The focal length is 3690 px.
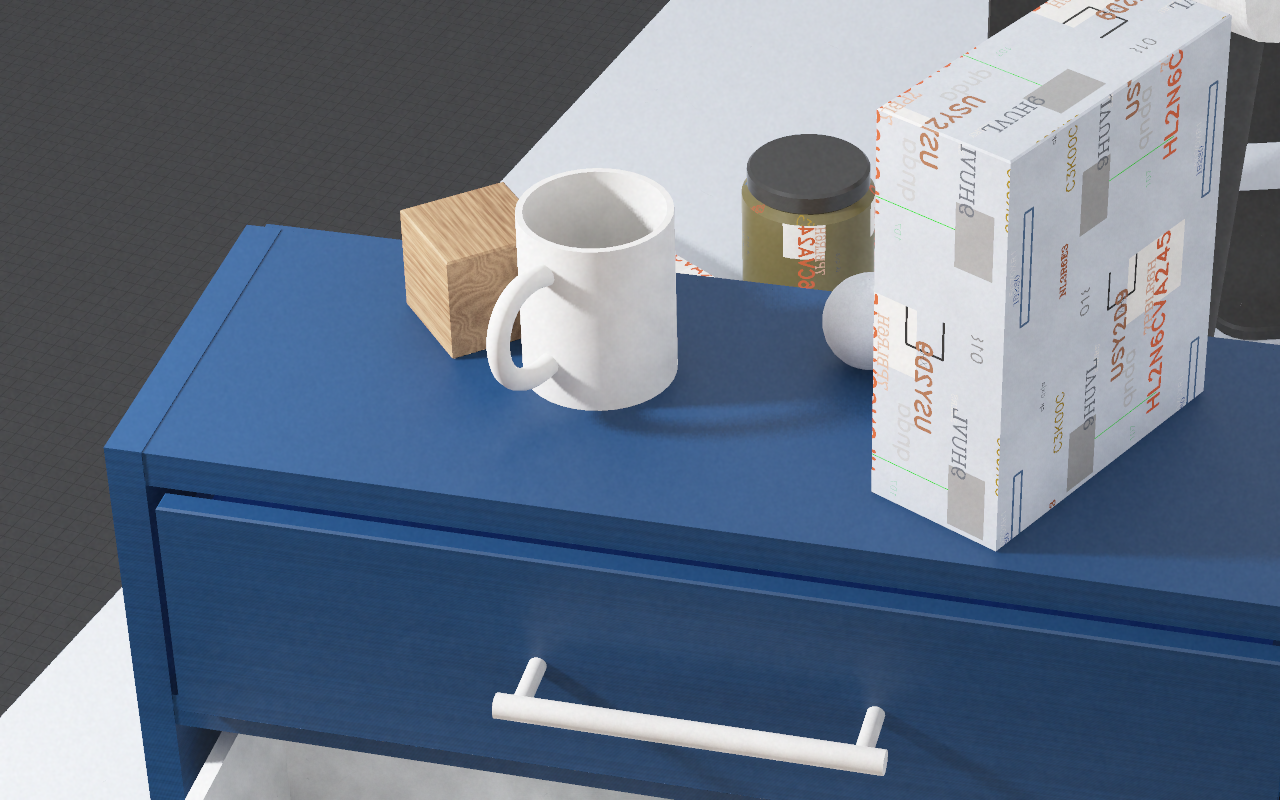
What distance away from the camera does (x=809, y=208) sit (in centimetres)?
235.7

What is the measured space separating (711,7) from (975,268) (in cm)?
134.3

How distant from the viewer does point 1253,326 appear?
2.372 m

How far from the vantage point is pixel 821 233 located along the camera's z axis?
2365 millimetres

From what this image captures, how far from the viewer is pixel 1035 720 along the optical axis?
152.2 centimetres

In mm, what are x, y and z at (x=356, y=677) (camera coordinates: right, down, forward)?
(-123, 121, 1604)

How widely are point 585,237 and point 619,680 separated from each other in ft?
0.653

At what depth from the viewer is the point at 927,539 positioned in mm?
1515

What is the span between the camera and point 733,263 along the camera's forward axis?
97.12 inches

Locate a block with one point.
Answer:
[460,264]

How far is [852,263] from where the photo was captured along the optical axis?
238.9 centimetres

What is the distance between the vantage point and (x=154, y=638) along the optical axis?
64.48 inches

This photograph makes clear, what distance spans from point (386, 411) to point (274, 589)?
9.1 cm

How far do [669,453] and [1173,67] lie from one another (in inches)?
10.72

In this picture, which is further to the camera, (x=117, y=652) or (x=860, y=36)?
(x=860, y=36)

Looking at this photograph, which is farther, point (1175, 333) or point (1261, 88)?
point (1261, 88)

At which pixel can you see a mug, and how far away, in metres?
(591, 292), 1.561 metres

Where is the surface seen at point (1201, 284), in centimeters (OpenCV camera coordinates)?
(23.7, -4.9, 155.7)

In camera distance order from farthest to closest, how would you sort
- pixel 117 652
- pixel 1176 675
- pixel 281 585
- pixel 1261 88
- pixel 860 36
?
pixel 860 36 → pixel 1261 88 → pixel 117 652 → pixel 281 585 → pixel 1176 675
